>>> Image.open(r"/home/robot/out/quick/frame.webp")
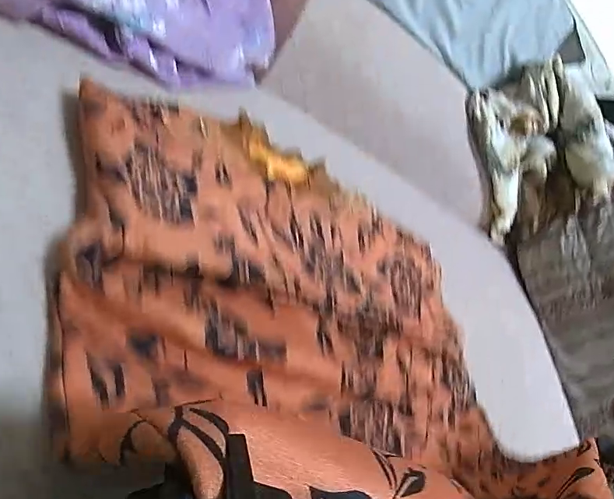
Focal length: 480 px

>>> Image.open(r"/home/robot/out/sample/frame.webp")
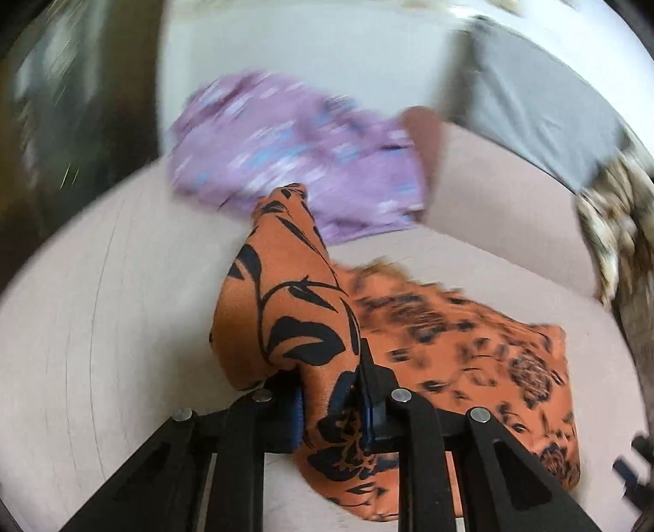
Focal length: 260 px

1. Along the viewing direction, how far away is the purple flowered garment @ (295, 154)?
The distance from the camera to the purple flowered garment @ (295, 154) is 0.353 m.
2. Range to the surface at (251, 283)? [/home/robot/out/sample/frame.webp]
The image puts the surface at (251, 283) at a depth of 0.094 m.
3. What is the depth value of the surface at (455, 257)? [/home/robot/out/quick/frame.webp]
The scene depth at the surface at (455, 257) is 0.770 m.
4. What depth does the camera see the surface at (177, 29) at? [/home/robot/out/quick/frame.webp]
The camera is separated from the surface at (177, 29) by 0.453 m.
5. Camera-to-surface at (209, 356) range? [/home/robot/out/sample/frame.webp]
The scene depth at the surface at (209, 356) is 0.203 m.
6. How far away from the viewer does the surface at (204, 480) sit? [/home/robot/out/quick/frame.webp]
Measured from the camera, the surface at (204, 480) is 0.092 m away.
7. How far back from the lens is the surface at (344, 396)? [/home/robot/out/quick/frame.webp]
The camera sees the surface at (344, 396) at a depth of 0.329 m.
